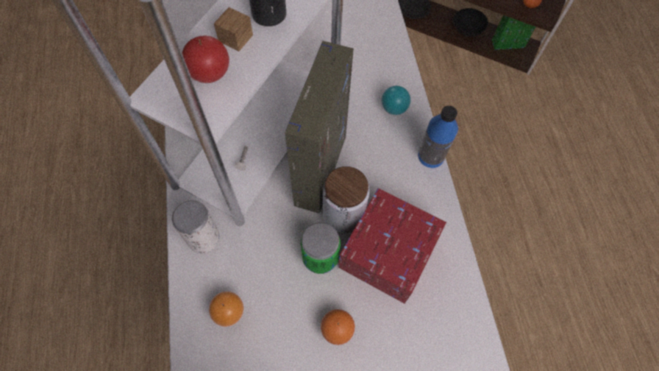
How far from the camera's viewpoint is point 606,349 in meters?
1.77

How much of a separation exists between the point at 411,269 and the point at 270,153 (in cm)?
40.4

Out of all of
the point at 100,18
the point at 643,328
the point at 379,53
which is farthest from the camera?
the point at 100,18

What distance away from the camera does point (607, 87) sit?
7.484 ft

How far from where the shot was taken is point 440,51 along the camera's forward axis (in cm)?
235.8

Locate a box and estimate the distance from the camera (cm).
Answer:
(391, 245), 91.0 cm

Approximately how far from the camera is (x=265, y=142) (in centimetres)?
109.1

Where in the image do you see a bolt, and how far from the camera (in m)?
[240, 163], 1.041 m

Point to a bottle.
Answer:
(438,138)

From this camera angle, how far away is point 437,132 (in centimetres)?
96.6

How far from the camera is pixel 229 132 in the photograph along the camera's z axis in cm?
110.1

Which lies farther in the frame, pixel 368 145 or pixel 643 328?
pixel 643 328

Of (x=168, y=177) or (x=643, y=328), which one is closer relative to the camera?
(x=168, y=177)

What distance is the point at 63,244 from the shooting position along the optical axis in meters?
1.91

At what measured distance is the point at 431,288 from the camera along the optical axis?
3.163ft

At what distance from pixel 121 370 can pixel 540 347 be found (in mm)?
1495

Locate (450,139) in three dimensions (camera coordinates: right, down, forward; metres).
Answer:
(0.241, -0.091, 0.975)

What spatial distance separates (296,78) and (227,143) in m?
0.23

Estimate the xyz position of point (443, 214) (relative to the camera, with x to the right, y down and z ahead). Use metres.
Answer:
(0.239, 0.061, 1.033)

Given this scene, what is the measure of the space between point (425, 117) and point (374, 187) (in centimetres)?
22.0
